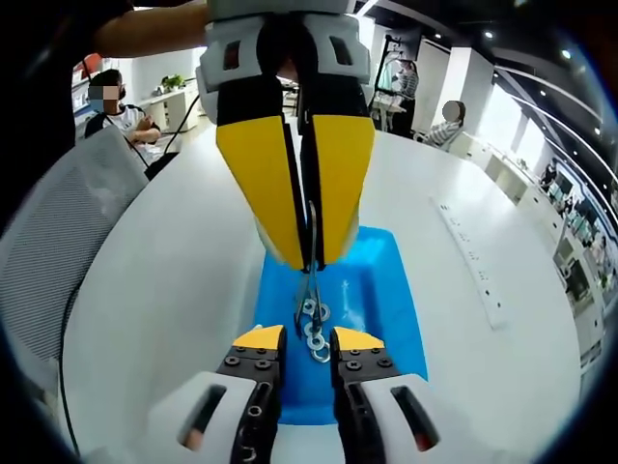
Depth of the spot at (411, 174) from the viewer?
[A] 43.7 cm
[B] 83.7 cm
A
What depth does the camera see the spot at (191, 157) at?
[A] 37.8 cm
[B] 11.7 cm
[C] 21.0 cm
A
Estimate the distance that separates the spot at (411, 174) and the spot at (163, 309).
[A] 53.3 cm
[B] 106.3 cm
A
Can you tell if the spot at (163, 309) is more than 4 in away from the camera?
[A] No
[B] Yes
B
